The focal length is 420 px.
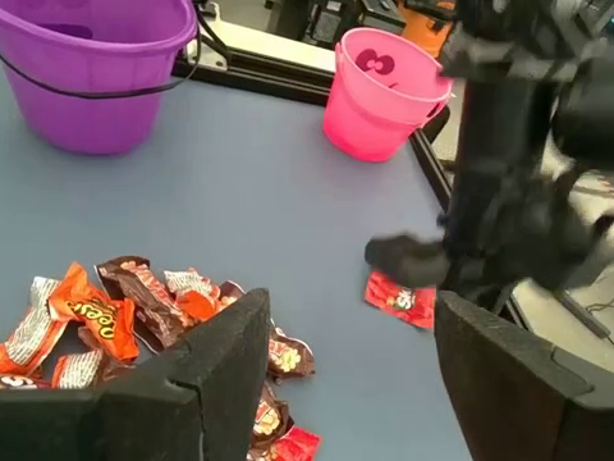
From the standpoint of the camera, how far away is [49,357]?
0.271 metres

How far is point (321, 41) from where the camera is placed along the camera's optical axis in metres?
2.144

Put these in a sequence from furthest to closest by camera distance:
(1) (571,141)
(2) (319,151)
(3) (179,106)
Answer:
(2) (319,151) → (3) (179,106) → (1) (571,141)

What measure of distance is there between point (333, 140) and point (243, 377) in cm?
49.4

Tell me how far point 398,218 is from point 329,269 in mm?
138

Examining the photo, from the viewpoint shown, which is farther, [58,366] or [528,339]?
[58,366]

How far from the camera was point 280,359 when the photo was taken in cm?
30.9

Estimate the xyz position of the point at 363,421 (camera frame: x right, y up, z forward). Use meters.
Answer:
(0.045, -0.150, 0.321)

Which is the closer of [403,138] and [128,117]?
[128,117]

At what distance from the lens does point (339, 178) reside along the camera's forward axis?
0.509 meters

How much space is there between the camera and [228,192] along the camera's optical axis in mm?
427

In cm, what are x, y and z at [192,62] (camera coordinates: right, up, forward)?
(-13.9, 20.5, 50.7)

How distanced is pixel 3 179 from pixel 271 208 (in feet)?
0.767

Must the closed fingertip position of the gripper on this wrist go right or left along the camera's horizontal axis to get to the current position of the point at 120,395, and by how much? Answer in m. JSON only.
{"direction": "left", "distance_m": 0.030}

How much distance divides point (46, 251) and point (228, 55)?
35.5 cm

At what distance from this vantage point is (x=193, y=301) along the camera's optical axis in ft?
1.000

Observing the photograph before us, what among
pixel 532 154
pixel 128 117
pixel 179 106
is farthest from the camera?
pixel 179 106

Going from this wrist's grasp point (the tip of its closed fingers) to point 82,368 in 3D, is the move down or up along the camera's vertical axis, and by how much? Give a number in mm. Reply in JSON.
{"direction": "down", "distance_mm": 65}

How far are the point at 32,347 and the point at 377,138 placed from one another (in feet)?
1.347

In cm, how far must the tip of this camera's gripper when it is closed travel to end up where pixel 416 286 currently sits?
17.6

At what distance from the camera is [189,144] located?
1.483ft

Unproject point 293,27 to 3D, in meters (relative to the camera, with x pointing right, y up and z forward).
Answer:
(-0.069, 1.048, 2.140)

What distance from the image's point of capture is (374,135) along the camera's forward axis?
0.511 metres

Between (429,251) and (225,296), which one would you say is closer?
(429,251)

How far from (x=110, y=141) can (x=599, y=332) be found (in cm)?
216.9

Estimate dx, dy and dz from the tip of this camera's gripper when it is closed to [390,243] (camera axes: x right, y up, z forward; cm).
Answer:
(4.7, 1.0, 18.6)

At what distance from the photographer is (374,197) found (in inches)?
20.09
